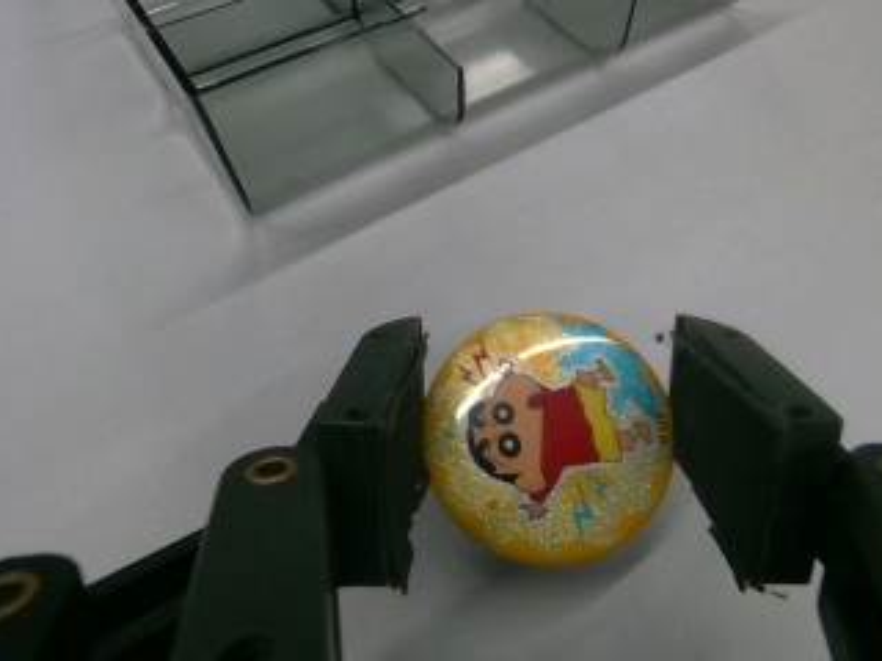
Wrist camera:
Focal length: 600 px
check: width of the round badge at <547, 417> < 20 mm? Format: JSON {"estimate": false}
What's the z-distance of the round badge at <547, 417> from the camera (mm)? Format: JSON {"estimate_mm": 87}
